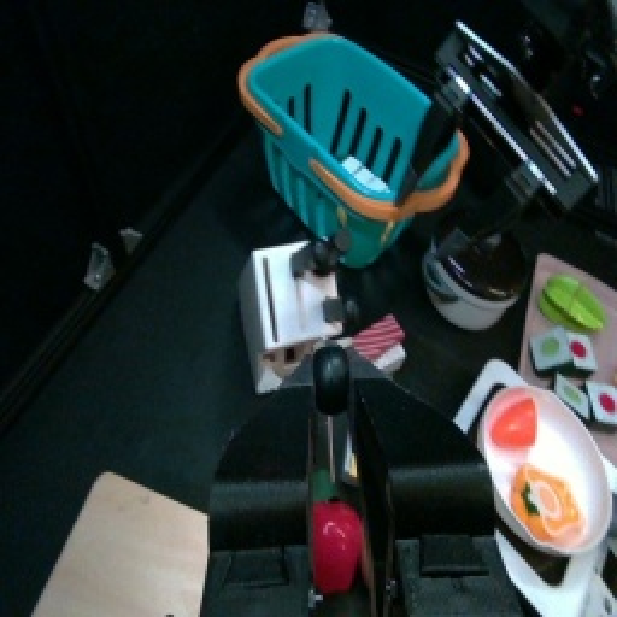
The spot at (408,514) sits 7 cm from the camera.
From the lens, the spot at (263,514) is about 7 cm away.
Straight-line distance, the spot at (425,524) to the spot at (263,514): 3 cm.
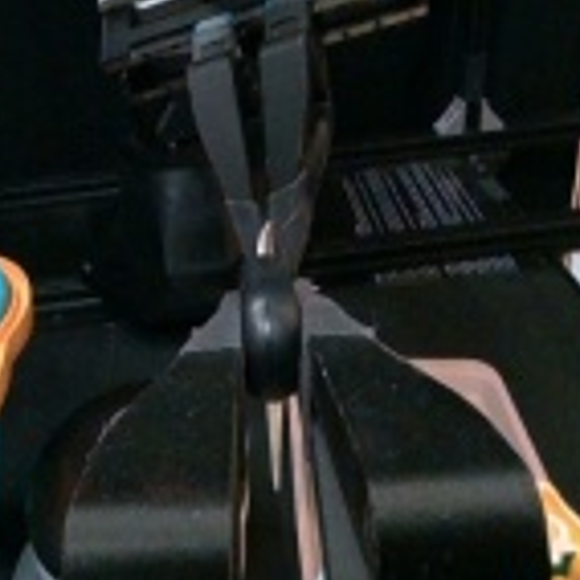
The spot at (153,545) sits 7 cm from the camera.
From the lens, the spot at (537,541) is about 8 cm away.
Straight-line distance, the spot at (153,545) to the spot at (492,537): 4 cm.
